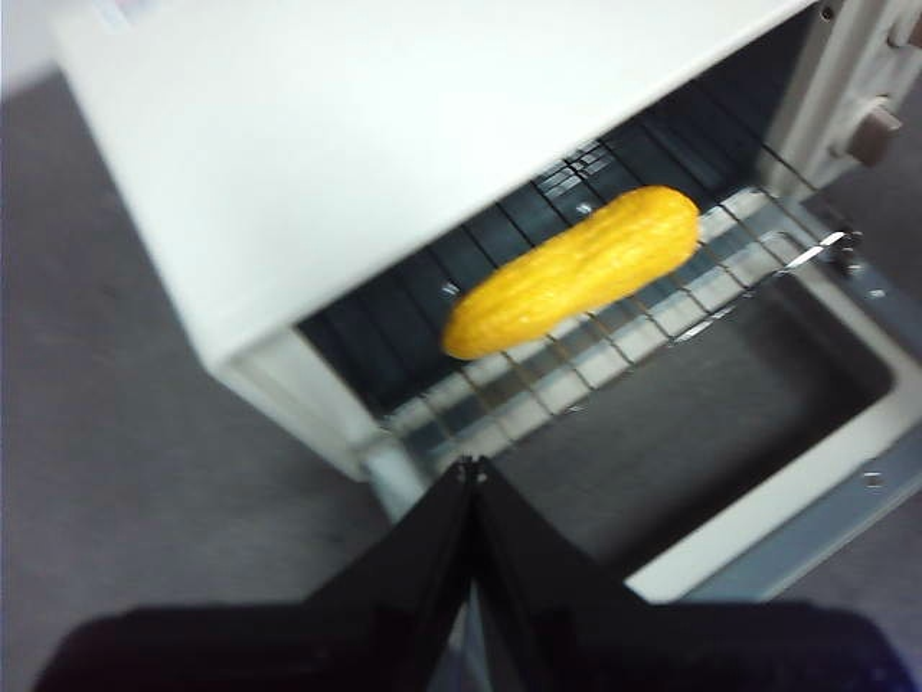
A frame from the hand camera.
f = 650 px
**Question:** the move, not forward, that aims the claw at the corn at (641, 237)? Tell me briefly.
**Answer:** About 7.4 centimeters right and 1.5 centimeters up.

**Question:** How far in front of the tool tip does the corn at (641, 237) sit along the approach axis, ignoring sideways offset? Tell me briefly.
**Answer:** Still 18.3 centimeters.

